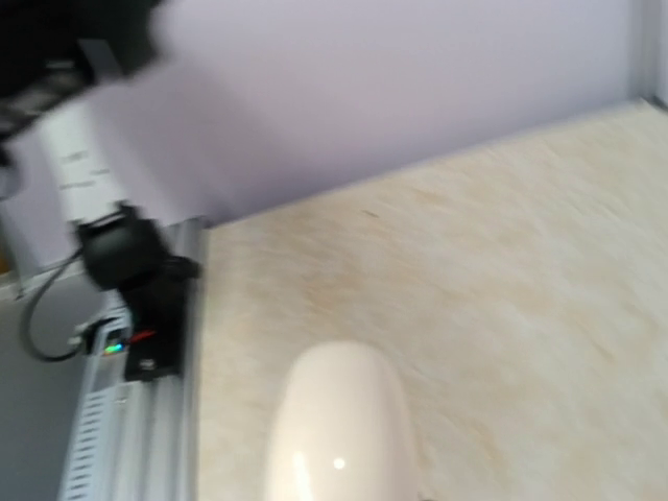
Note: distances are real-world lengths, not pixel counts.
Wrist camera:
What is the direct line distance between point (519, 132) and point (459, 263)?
36 cm.
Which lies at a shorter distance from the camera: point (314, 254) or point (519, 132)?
Point (314, 254).
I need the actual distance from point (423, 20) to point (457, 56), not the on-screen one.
8 cm.
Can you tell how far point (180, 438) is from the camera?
46 cm.
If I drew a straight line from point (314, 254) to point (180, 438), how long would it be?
27 cm.
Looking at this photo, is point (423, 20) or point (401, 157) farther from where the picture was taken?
Point (401, 157).
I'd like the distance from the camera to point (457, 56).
72 cm.
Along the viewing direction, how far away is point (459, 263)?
56 cm.
